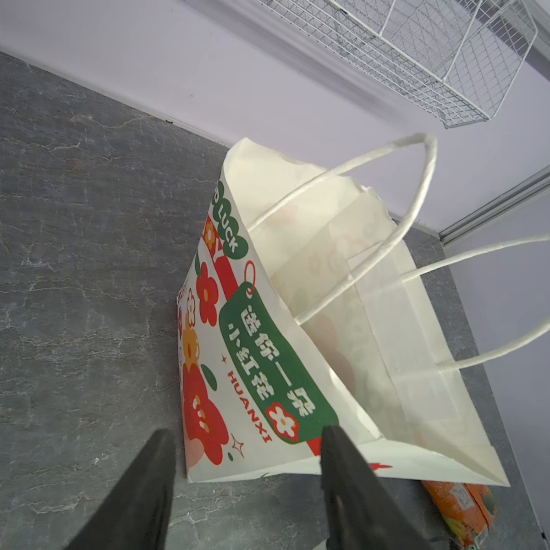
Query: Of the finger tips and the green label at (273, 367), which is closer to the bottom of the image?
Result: The finger tips.
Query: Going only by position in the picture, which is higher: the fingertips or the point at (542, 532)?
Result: The fingertips.
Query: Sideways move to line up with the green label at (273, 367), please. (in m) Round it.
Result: Right by 0.02m.
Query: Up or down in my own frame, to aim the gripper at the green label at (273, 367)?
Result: Down.
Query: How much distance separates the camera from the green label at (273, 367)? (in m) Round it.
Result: 0.19m.
